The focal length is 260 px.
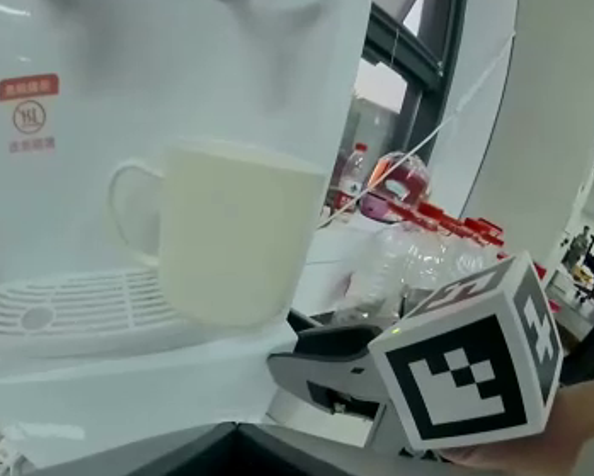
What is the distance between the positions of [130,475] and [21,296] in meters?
0.141

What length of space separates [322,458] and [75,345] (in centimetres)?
13.4

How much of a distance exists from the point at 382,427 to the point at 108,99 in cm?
26.0

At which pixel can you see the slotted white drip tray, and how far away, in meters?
(60, 308), 0.105 meters

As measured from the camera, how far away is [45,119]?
0.099 m

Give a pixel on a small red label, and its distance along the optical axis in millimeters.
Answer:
(29,119), 93 millimeters

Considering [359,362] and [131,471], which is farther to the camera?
[359,362]

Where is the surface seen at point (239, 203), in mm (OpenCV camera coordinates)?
(-23, -15, 104)

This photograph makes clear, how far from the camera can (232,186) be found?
0.101 metres

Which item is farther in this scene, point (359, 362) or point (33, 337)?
point (359, 362)

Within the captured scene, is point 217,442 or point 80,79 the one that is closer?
point 217,442

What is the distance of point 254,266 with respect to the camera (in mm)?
117

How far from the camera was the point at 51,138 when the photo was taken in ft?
0.341

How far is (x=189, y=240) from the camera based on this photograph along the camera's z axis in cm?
11.1

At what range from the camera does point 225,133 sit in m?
0.163

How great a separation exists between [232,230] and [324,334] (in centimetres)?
16.8

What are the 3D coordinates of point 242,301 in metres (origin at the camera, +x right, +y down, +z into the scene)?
(-0.027, 0.031, 0.123)

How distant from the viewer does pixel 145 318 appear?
0.123 metres

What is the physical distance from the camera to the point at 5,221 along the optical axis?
0.314 feet

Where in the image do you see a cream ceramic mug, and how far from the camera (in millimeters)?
(215, 232), 107 millimeters
